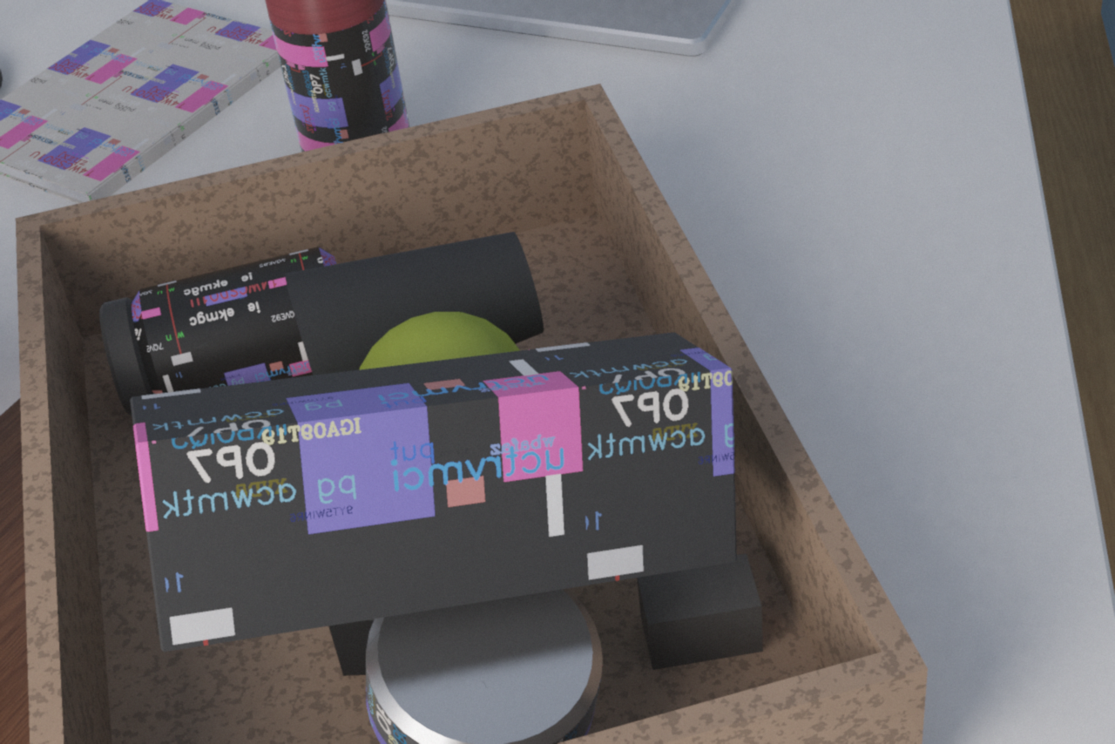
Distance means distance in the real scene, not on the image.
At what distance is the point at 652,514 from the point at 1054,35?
1.707m

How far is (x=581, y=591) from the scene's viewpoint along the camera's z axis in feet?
2.285

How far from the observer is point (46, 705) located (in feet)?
1.925

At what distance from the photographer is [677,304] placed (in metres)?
0.751

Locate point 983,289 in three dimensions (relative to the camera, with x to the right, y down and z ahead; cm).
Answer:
(21.0, -4.1, 82.1)

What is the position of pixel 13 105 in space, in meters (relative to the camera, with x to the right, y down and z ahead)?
(-0.336, -0.164, 1.027)

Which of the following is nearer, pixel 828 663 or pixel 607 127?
pixel 828 663

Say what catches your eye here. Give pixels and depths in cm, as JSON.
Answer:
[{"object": "block", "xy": [700, 614], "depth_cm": 64.5}, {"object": "cup", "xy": [408, 289], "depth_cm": 70.8}]

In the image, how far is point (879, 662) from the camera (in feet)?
1.852

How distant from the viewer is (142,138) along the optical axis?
3.229 ft

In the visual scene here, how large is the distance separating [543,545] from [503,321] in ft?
0.526

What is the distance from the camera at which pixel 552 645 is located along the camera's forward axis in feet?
1.964

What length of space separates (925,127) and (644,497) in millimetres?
424

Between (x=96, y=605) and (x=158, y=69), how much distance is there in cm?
44.8

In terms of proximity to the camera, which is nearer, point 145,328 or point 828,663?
point 828,663

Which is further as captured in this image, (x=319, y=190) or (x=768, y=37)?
(x=768, y=37)

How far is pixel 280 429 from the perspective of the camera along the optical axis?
54.6 cm

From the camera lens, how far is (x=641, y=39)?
1.015 m
